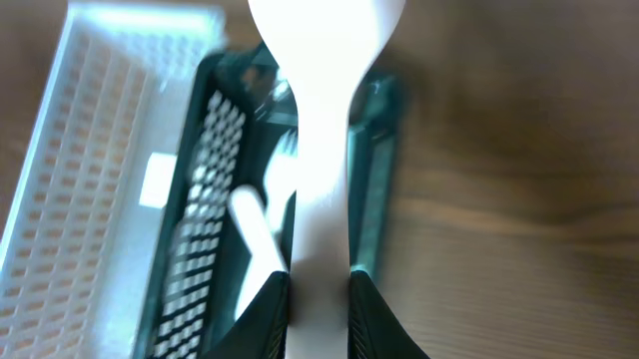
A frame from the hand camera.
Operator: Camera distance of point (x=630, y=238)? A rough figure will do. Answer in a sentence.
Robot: The camera is 23 cm from point (x=630, y=238).
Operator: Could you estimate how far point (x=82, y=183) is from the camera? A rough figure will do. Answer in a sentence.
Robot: The camera is 25 cm from point (x=82, y=183).
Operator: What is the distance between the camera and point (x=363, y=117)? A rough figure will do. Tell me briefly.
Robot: About 24 cm from the camera.
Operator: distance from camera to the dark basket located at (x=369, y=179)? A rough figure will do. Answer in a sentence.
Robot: It's about 26 cm away.
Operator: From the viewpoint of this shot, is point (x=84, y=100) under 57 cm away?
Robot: Yes.
